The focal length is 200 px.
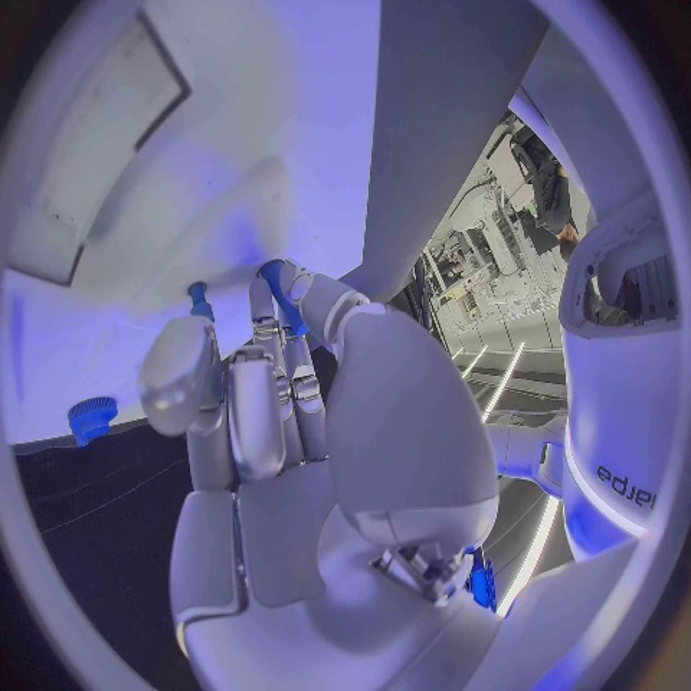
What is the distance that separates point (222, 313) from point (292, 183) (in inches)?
3.75

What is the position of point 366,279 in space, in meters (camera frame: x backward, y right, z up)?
(-0.296, 0.043, 0.081)

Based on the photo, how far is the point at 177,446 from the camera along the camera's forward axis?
671mm

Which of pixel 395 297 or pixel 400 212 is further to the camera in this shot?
pixel 395 297

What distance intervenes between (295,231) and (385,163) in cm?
6.9

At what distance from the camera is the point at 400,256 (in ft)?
0.96

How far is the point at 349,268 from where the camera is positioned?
21.8cm

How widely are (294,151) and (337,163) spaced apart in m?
0.03

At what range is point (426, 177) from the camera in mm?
136

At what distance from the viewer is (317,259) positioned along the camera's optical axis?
16.1 cm

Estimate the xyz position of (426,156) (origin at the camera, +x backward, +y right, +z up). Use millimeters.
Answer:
(-111, 67, 114)

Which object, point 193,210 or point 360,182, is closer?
point 193,210

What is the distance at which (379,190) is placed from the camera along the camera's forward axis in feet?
0.41

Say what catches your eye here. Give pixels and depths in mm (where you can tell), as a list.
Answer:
- gear (91, 418)
- blue peg (196, 298): 91 mm

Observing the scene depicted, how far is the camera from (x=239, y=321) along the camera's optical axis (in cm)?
16.5

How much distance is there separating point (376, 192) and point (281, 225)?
0.242 feet

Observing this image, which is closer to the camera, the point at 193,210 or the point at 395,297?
the point at 193,210

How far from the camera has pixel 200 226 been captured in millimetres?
69
